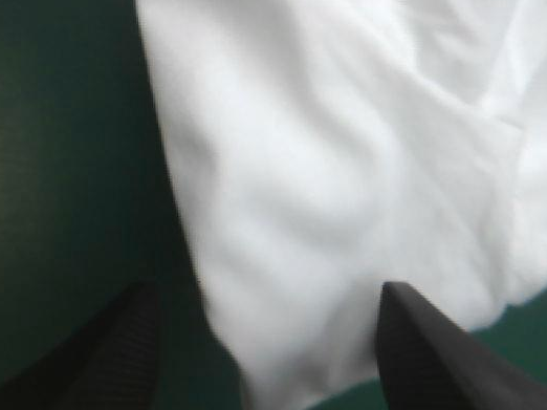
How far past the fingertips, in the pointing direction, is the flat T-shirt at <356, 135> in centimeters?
1.2 centimeters.

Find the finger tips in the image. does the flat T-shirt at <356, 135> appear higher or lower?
Higher.

